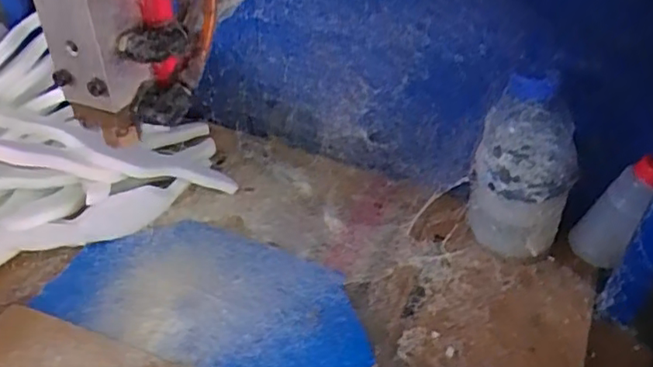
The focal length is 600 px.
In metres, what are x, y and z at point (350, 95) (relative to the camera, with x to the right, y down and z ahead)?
(0.025, -0.093, 0.632)

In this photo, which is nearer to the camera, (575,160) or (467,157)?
(575,160)

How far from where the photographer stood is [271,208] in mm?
611

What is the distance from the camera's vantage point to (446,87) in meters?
0.596

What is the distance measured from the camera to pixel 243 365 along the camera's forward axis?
46.9cm

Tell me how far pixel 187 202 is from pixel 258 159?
0.321 ft

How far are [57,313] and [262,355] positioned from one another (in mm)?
184

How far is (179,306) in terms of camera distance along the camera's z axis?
0.507m

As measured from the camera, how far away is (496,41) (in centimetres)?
55.0

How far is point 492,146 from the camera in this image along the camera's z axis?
0.529 meters

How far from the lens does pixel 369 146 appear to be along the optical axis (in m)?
0.656

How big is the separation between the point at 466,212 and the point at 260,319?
0.227m

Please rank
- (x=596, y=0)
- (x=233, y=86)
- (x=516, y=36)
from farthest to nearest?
(x=233, y=86) > (x=516, y=36) > (x=596, y=0)

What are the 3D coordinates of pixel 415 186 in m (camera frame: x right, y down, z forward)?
(0.092, 0.003, 0.627)

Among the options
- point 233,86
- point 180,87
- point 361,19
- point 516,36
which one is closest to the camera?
point 180,87

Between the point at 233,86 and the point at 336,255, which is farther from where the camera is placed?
the point at 233,86

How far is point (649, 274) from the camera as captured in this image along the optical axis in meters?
0.494

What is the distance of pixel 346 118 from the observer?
2.130 feet

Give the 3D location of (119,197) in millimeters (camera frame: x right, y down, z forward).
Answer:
(-194, 13, 553)

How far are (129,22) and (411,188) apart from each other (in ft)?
1.280

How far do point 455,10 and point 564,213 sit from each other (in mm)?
212

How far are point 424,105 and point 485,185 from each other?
112 mm

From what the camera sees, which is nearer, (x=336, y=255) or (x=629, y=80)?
(x=629, y=80)
